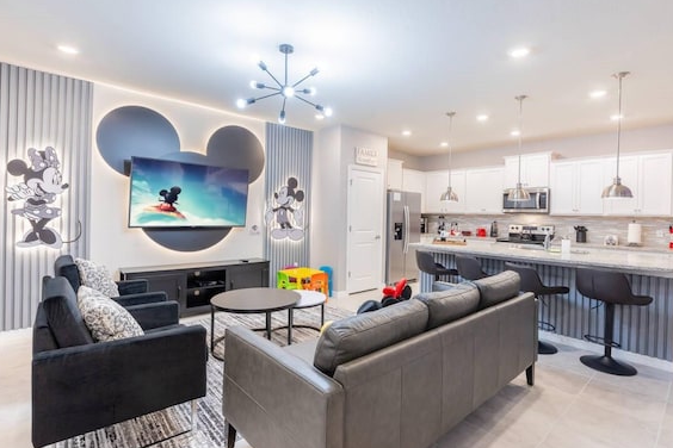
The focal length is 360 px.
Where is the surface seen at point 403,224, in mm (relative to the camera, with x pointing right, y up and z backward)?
(1269, -11, -6677)

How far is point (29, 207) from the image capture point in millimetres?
3851

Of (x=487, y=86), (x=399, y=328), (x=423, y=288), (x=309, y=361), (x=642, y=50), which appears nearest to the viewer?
(x=399, y=328)

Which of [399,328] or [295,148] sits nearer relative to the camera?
[399,328]

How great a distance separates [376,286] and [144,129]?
13.9ft

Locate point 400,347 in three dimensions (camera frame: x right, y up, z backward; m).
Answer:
(0.30, -0.57, -1.67)

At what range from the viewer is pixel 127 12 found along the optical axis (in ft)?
8.63

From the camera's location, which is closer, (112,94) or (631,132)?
(112,94)

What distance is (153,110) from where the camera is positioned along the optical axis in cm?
460

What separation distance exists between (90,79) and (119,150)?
81 cm

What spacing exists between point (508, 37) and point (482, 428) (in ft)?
9.34

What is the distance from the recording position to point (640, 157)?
503 centimetres

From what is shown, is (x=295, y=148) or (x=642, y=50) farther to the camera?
(x=295, y=148)

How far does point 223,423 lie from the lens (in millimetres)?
2330

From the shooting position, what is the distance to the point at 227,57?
10.9ft

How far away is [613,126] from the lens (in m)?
5.24

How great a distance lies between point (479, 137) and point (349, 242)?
9.74ft

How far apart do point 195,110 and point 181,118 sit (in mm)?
218

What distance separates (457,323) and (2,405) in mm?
3042

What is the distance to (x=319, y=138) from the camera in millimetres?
6082

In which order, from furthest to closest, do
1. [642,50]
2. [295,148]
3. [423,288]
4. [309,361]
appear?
[295,148] > [423,288] > [642,50] > [309,361]

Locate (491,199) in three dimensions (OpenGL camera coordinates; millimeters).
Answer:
(2952, 466, -6729)

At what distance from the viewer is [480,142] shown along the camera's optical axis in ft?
21.7
